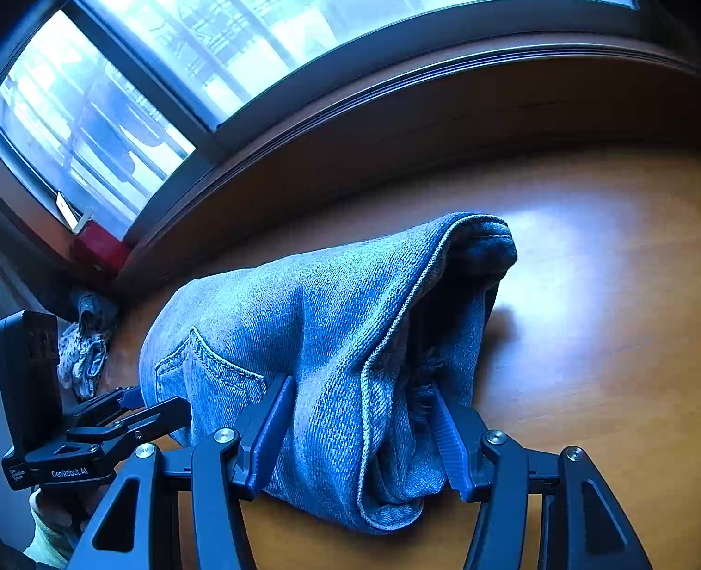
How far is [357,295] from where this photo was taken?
0.304 ft

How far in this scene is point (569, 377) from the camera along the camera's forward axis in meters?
0.106

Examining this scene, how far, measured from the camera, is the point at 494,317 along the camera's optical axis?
0.486ft

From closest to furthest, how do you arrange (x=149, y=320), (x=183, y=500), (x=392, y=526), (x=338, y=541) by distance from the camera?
(x=392, y=526) → (x=338, y=541) → (x=183, y=500) → (x=149, y=320)

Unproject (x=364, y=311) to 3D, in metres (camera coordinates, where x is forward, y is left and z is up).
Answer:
(0.089, -0.004, -0.008)

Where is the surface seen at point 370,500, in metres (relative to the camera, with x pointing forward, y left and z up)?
(0.081, -0.007, -0.077)

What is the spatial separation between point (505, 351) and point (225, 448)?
13.8cm

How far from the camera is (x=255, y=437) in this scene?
0.234 feet

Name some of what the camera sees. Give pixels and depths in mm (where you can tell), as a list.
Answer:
- patterned cloth [84,345]
- jeans [309,312]: 102 mm

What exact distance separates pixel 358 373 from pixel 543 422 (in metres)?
0.100

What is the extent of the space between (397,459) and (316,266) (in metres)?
0.078

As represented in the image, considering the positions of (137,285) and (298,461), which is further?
(137,285)

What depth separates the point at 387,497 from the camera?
0.082 meters

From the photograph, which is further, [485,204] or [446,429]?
[485,204]

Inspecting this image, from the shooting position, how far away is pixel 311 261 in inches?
4.46

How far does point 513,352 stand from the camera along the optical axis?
13.1cm

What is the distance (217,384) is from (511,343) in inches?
6.01

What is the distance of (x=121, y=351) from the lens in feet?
1.785
